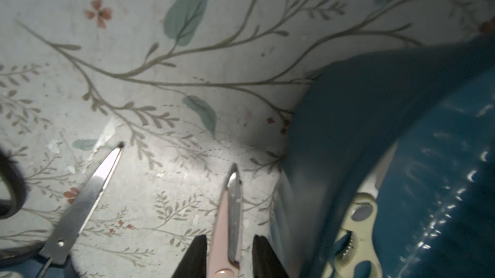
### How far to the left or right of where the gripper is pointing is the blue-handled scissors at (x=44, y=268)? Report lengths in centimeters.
13.2 left

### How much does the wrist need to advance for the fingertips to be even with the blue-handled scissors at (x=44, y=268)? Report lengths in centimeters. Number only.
1.6

